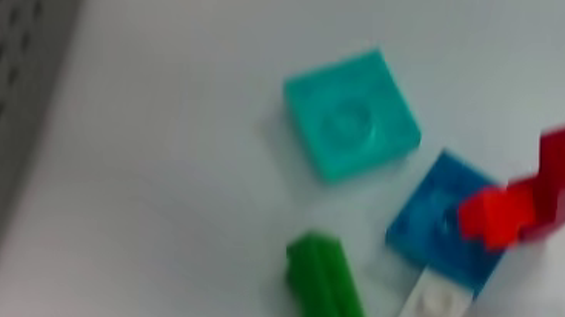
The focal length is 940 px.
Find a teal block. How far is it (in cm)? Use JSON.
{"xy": [353, 119], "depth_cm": 27.6}
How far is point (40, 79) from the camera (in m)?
0.251
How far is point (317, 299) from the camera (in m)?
0.249
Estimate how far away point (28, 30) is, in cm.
23.6
